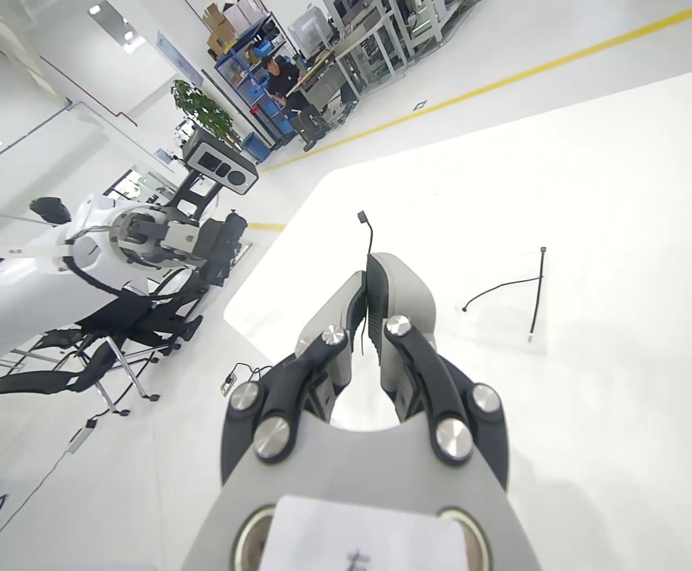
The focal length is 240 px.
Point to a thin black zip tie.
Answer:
(370,238)

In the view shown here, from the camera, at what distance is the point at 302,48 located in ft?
11.028

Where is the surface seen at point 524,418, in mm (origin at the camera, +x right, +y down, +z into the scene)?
(144, 139, 221)

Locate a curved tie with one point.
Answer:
(494, 289)

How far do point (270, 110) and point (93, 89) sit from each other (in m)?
3.618

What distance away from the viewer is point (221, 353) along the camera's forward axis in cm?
187.4

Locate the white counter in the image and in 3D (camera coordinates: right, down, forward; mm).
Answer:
(486, 162), at (215, -187, 429)

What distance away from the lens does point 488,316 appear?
0.945 feet

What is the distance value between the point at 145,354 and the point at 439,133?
3524mm

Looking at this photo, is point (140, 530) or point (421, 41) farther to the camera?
point (421, 41)

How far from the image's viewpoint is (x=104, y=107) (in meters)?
4.697

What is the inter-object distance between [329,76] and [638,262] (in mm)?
4288

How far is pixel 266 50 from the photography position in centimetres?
376.2

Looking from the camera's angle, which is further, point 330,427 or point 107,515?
point 107,515

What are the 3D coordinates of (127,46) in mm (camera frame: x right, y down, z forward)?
(-4514, -4175, 4523)

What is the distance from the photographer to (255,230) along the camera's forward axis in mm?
3020

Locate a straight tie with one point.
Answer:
[538,292]

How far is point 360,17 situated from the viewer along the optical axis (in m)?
3.042

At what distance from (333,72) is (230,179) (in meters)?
4.184

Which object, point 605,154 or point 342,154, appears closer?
point 605,154

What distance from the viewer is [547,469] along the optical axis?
196 mm
